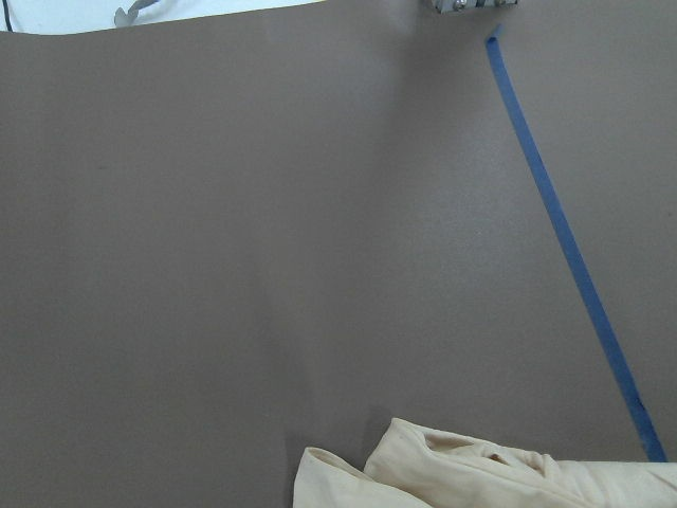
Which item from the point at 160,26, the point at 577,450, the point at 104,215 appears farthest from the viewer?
the point at 160,26

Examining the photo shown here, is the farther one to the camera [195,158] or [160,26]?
[160,26]

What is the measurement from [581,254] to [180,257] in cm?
24.4

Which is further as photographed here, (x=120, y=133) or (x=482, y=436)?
(x=120, y=133)

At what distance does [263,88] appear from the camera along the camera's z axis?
1.118 ft

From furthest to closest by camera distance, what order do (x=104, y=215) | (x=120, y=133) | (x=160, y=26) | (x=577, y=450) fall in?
(x=160, y=26) > (x=120, y=133) > (x=104, y=215) > (x=577, y=450)

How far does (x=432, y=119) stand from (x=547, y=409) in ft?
0.64

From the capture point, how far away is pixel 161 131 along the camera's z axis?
32.5 centimetres

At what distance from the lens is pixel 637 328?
0.29 metres

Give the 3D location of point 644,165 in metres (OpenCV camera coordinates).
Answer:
(0.205, -0.061, 0.328)

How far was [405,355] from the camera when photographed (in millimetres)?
276

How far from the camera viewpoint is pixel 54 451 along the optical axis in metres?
0.25

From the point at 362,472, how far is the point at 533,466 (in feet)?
0.29

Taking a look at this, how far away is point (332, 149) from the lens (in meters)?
0.33

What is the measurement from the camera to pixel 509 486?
0.25 meters

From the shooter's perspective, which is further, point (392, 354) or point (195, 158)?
point (195, 158)

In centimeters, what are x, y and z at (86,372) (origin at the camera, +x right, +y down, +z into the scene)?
(-13.7, 6.3, 26.7)

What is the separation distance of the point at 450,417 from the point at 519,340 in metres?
0.06

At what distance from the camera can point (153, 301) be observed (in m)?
0.28

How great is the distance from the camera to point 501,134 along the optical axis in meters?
0.33

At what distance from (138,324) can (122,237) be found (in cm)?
5.6

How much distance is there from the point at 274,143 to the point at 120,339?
0.503 ft

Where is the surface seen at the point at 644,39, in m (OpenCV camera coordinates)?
(0.231, -0.164, 0.370)
